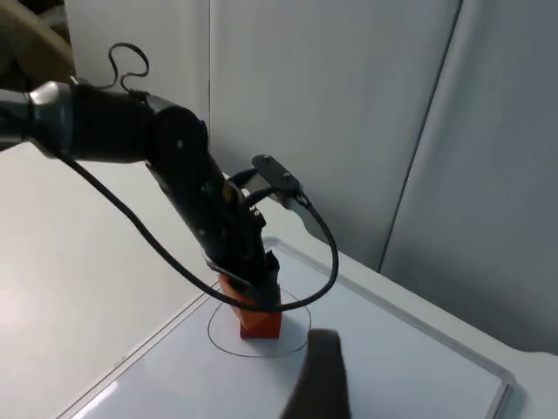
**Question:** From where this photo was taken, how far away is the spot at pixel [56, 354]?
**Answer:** Approximately 0.638 m

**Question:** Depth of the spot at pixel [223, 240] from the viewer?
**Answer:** Approximately 0.500 m

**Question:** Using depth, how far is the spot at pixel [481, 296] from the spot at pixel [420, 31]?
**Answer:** Approximately 0.388 m

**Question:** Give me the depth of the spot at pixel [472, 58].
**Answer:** Approximately 0.631 m

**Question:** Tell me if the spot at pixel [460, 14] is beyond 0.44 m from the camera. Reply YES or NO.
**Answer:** YES

